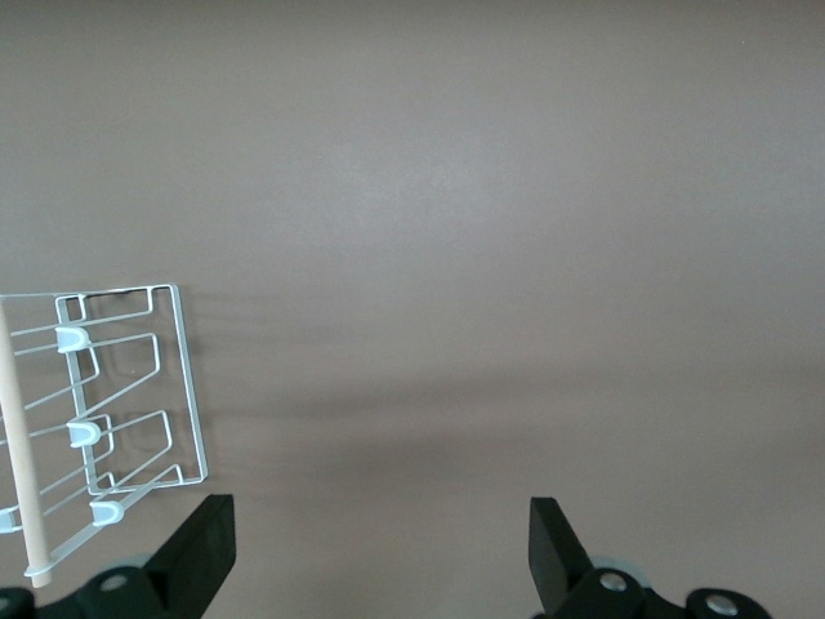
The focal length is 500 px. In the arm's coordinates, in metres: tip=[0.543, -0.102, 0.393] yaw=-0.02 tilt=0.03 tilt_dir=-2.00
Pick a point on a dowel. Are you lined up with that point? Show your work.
Dowel: at (19, 439)
Spot straight below the gripper: (412, 330)
Gap right in the picture ~ -0.307 m
Gap up in the picture ~ -0.057 m
Picture right, in the arm's axes = (cos(yaw), sin(yaw)) = (cos(-0.02), sin(-0.02)) = (1.000, -0.020)
Picture up, in the arm's axes = (-sin(yaw), cos(yaw)) = (0.020, 1.000)
Move = gap right * picture right + gap up * picture up = -0.307 * (1.000, -0.020) + (-0.057) * (0.020, 1.000) = (-0.308, -0.051) m
New position = tip + move = (0.543, -0.102) + (-0.308, -0.051) = (0.235, -0.153) m
Distance to move = sqrt((-0.308)**2 + (-0.051)**2) = 0.312 m
Lined up (within 0.02 m)? 0.312 >= 0.02, so no
